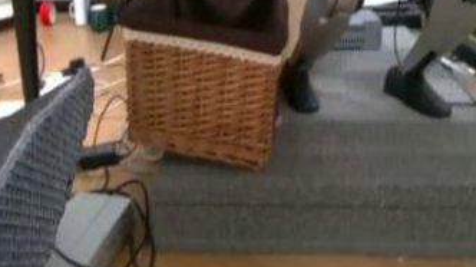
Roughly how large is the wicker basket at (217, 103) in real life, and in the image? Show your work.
Actual span ≈ 29.2 cm
Edges: (127, 89), (275, 112)
Apparent span = √((275 − 127)² + (112 − 89)²) = 150 px
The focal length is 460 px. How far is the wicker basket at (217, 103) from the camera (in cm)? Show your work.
Distance = focal length × actual span ÷ apparent span = 460 × 29.2 ÷ 150 = 89.5 cm
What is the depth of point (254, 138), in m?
0.910
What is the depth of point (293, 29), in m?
1.317
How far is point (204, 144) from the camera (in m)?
0.925
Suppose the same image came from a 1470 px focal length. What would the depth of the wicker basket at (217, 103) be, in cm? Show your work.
Distance = focal length × actual span ÷ apparent span = 1470 × 29.2 ÷ 150 = 286.2 cm
